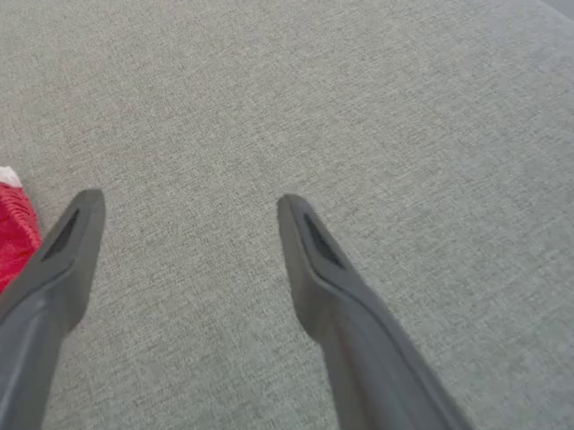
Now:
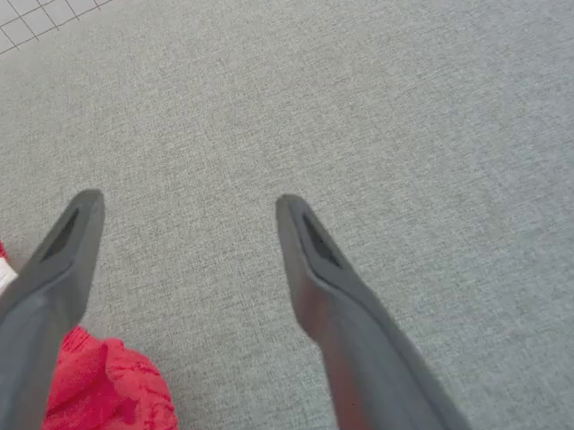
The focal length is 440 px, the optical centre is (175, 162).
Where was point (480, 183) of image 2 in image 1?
[251, 144]
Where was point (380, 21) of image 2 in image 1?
[179, 8]
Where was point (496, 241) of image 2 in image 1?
[262, 195]
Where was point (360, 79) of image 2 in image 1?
[157, 61]
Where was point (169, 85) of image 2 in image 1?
out of view
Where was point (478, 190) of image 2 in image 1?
[250, 150]
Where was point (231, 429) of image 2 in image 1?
hidden
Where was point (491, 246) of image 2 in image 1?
[258, 200]
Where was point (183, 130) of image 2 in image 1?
out of view
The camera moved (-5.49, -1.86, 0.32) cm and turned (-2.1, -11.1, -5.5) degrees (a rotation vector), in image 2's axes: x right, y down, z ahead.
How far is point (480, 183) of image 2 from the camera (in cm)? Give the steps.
In image 1: (251, 144)
Lens distortion: small
Without the rotation = (251, 144) rotated by (2.1, 11.1, 5.5) degrees = (345, 138)
Parallax in x = 345 - 480 = -135 px
Pixels from centre = 345 - 175 = 170 px
Depth = (focal length · move right - pixels from centre · move ahead) / parallax = (440 · (-5.49) - 170 · 0.32) / (-135) = (-2415.6 - 54.4) / (-135) = -2470 / (-135) = 18.3 cm
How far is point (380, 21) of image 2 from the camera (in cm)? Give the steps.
In image 1: (179, 8)
Lens distortion: small
Without the rotation = (179, 8) rotated by (2.1, 11.1, 5.5) degrees = (282, -9)
Parallax in x = 282 - 380 = -98 px
Pixels from centre = 282 - 175 = 107 px
Depth = (focal length · move right - pixels from centre · move ahead) / parallax = (440 · (-5.49) - 107 · 0.32) / (-98) = (-2415.6 - 34.24) / (-98) = -2449.84 / (-98) = 25.0 cm
